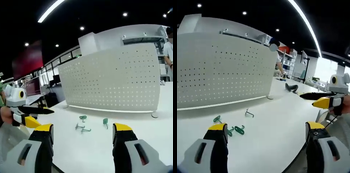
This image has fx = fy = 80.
Q: Which is farther out, the panel at pixel 111,79 or the surface at 134,71?
A: panel at pixel 111,79
Q: Taking 44in as the threshold, is the surface at 23,59 beyond it from the camera? Answer yes or no.
A: No.
Q: The surface at 37,54: more than 10in from the lens or not? Answer yes or no.
A: Yes.
Q: For my depth test, please say which of the surface at 72,109 and the surface at 126,121 is the farther object.
A: surface at 72,109
Q: How far into the scene is the surface at 25,134, counting from the camera? Give it in inches.
A: 11.0
Q: How far off is the surface at 94,36 from whoever took this picture? Give it in inches.
A: 98.7
